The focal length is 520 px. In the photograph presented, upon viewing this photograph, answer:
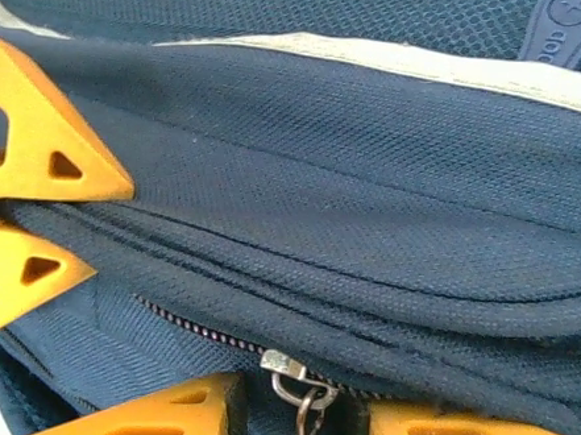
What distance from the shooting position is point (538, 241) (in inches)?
2.96

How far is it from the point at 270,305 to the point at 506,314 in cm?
3.2

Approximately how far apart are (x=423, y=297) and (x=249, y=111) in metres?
0.052

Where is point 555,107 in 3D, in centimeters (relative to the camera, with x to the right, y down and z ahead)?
(4.1, -1.7, 8.0)

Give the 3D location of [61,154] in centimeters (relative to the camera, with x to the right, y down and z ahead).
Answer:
(-3.9, -1.1, 8.9)

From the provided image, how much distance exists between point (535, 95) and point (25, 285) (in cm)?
9.1

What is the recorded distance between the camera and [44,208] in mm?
89

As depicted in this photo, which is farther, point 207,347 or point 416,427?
point 207,347

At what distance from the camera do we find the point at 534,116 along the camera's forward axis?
80mm

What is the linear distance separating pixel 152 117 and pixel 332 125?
0.147ft

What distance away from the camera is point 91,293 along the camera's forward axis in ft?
0.382

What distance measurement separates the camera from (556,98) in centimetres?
8.2

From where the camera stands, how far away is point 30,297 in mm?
90

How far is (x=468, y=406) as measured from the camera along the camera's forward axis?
69 millimetres

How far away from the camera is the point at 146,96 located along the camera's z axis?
11.6 centimetres

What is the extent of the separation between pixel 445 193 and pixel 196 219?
4.2cm

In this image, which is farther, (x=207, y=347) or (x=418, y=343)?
(x=207, y=347)

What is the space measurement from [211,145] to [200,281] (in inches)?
1.46

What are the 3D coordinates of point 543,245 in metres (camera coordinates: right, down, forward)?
(0.037, 0.004, 0.075)

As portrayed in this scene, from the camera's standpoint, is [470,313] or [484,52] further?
[484,52]

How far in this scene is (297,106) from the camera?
98mm
